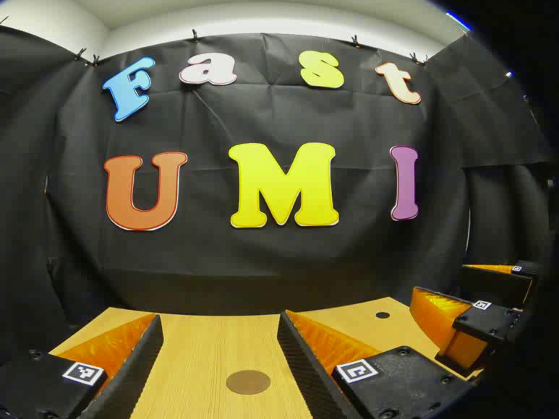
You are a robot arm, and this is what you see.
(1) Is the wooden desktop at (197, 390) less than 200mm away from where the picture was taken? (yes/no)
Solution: No
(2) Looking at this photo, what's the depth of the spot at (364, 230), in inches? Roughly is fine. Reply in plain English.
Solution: The spot at (364, 230) sits 29in from the camera.
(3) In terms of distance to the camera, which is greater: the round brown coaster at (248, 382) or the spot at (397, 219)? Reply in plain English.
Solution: Of the pair the round brown coaster at (248, 382) and the spot at (397, 219), the one farther out is the spot at (397, 219).
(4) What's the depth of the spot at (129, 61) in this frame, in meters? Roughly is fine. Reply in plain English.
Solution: The distance from the camera to the spot at (129, 61) is 0.63m.
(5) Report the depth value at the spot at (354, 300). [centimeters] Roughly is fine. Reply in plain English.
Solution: The estimated depth of the spot at (354, 300) from the camera is 74cm.
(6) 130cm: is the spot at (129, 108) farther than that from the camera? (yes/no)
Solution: No
